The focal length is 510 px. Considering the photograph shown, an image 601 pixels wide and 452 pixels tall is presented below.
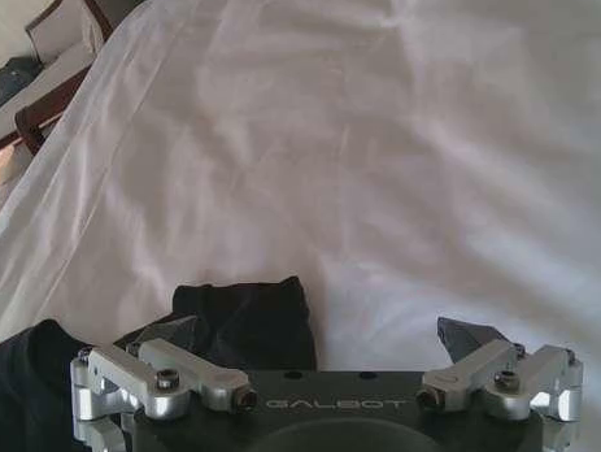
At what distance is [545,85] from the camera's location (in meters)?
0.321

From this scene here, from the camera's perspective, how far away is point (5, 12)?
10.913 ft

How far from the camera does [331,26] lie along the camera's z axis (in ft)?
1.837

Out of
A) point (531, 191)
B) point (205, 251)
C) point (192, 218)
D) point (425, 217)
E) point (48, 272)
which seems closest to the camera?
point (531, 191)

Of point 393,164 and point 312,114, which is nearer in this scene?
point 393,164

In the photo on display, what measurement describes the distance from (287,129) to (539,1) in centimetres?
22.5

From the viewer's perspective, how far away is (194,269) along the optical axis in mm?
401

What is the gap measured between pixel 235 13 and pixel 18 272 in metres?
0.485

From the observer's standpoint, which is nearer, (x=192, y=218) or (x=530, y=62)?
(x=530, y=62)

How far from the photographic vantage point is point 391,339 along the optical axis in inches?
10.89

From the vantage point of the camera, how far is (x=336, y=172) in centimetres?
38.4

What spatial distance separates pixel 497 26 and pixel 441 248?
0.653ft

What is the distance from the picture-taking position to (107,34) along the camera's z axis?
2.580m

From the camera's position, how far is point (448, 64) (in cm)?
39.1

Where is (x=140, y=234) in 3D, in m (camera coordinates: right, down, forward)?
(-0.152, 0.008, 0.483)

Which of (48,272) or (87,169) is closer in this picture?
(48,272)

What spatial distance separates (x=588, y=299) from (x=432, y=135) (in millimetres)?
161

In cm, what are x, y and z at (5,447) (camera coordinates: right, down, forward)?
(-22.1, 16.6, 37.9)

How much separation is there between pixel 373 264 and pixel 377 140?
115mm

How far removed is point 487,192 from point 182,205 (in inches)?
11.15

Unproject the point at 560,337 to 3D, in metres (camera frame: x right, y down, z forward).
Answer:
(0.117, 0.050, 0.231)

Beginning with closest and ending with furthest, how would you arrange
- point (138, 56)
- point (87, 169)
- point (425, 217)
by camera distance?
point (425, 217)
point (87, 169)
point (138, 56)

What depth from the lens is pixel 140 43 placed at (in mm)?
1008
